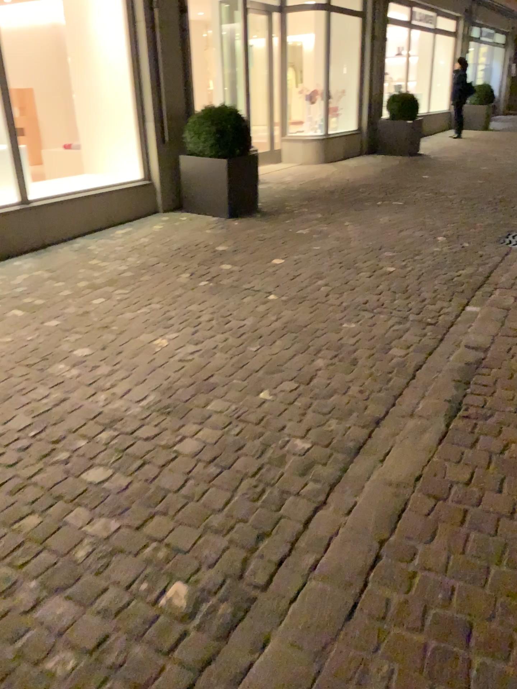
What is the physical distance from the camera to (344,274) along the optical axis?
4234 millimetres

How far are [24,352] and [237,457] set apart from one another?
4.95ft

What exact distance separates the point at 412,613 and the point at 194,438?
109cm

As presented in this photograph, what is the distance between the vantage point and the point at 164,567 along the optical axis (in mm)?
1720

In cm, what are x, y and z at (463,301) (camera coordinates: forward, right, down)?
(372, 134, -23)

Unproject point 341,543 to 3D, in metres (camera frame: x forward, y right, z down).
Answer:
(1.80, 0.27, 0.65)

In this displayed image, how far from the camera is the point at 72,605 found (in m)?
1.60

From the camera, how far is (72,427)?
2416mm

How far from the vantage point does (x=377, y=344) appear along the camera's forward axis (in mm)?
3141

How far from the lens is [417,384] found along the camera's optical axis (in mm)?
2723

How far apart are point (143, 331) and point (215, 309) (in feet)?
1.71

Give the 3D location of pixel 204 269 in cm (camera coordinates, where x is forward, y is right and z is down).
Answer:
(440, -41, -52)

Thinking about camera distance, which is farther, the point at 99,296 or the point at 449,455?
the point at 99,296

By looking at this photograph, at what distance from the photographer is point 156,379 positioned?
280 cm

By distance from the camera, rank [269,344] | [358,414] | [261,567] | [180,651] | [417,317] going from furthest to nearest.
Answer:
1. [417,317]
2. [269,344]
3. [358,414]
4. [261,567]
5. [180,651]

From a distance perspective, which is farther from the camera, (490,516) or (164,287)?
(164,287)

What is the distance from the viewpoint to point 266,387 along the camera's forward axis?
272 centimetres

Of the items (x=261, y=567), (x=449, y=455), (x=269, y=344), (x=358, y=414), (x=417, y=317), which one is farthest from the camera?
(x=417, y=317)

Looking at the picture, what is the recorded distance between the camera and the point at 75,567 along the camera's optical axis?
173cm

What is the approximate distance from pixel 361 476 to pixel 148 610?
2.95ft

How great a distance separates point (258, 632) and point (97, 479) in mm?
873

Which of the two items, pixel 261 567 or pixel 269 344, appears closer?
pixel 261 567

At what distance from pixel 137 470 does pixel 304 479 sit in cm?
62
